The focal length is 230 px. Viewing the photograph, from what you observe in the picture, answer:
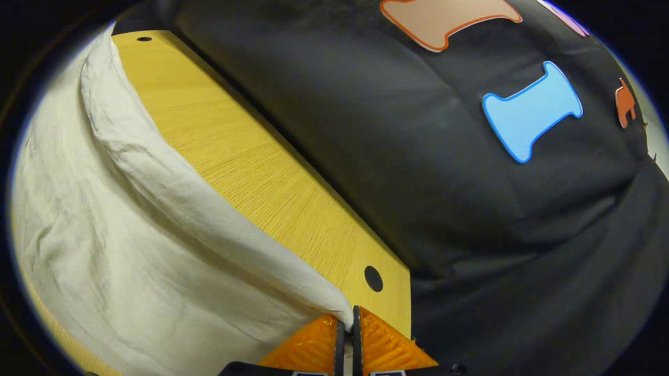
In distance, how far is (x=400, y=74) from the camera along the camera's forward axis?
0.309 m

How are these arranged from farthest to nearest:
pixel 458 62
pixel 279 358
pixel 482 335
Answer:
pixel 482 335 → pixel 458 62 → pixel 279 358

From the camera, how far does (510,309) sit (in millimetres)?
428

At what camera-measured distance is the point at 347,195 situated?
1.408 feet

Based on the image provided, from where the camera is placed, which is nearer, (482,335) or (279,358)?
(279,358)

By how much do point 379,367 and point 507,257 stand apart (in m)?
0.605

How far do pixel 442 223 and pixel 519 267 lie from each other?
1.395 ft

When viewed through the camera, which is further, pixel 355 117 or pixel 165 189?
pixel 355 117

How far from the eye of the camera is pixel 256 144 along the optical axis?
0.369 meters

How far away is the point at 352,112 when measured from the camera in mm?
347

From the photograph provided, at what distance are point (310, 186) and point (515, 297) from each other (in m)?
0.712

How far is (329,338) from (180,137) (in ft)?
1.064

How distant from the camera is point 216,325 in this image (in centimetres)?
11.6

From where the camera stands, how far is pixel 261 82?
0.353 metres

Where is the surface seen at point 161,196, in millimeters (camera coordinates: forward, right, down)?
(125, -123, 1)

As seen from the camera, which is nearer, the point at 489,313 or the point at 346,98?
the point at 346,98

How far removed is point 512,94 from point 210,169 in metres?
0.513

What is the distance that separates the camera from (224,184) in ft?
0.902

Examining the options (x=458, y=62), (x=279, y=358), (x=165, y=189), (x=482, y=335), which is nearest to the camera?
(x=279, y=358)

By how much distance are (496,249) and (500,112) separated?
0.361m

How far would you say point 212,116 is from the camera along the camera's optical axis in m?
0.327

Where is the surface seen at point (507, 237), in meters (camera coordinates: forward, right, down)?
(0.401, 0.405, 0.117)

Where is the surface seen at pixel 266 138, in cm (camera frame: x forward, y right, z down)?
(39.9, -12.6, -10.7)
